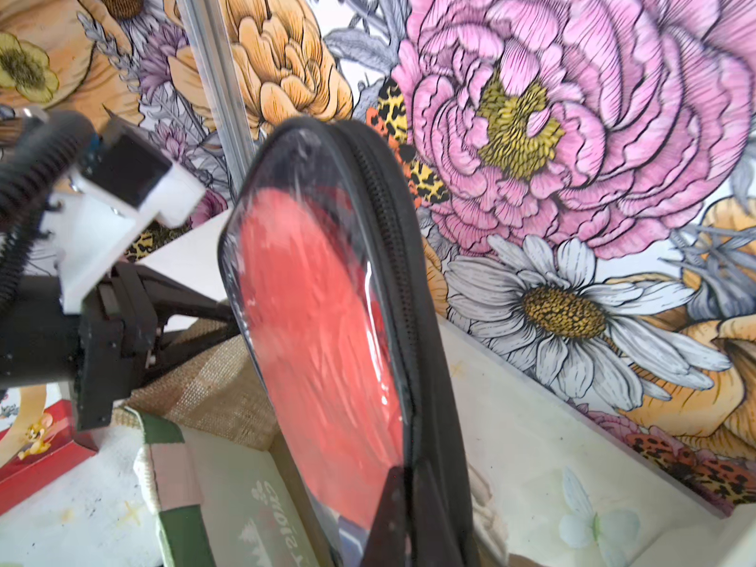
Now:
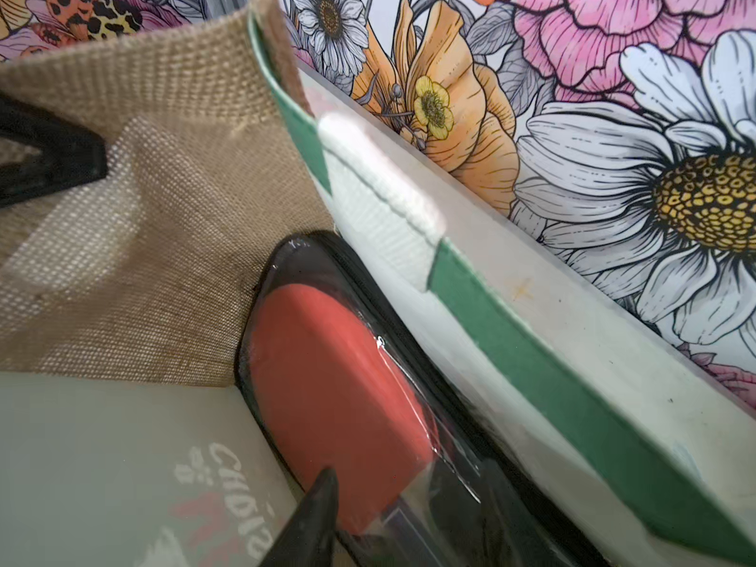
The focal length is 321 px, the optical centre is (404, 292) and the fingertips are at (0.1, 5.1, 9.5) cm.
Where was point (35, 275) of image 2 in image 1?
[208, 377]
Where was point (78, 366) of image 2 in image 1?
[206, 427]
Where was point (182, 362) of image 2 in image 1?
[244, 431]
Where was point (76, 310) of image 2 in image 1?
[217, 395]
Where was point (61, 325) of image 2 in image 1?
[210, 403]
